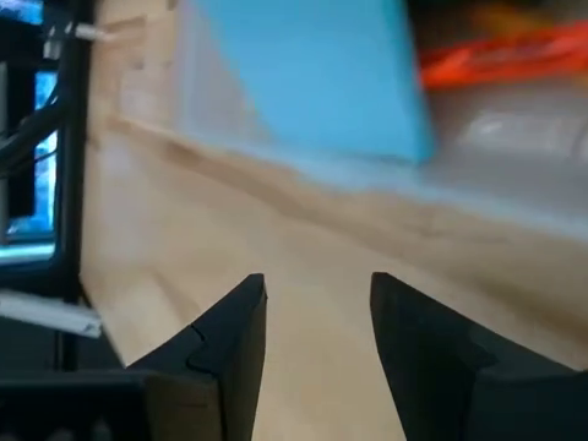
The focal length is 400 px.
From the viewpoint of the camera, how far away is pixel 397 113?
0.403ft

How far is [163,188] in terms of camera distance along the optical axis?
308 millimetres

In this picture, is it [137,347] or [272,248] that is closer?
[272,248]

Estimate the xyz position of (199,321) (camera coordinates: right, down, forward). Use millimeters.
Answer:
(-18, 19, 75)

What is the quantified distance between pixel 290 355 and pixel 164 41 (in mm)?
252

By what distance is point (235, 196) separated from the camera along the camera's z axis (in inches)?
8.82

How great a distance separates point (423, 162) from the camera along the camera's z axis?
0.430 ft

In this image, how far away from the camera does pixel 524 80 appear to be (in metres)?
0.107

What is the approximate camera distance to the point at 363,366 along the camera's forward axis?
15.3cm

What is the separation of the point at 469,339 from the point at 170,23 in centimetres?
30.6

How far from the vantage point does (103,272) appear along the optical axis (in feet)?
1.509

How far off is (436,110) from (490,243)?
4.5 cm

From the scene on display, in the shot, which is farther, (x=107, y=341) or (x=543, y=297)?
(x=107, y=341)

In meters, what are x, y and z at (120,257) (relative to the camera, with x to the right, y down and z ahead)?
(-0.179, 0.039, 0.405)

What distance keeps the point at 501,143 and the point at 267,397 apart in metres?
0.162

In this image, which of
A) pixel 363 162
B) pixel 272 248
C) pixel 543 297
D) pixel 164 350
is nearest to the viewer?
pixel 164 350

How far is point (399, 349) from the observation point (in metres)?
0.085
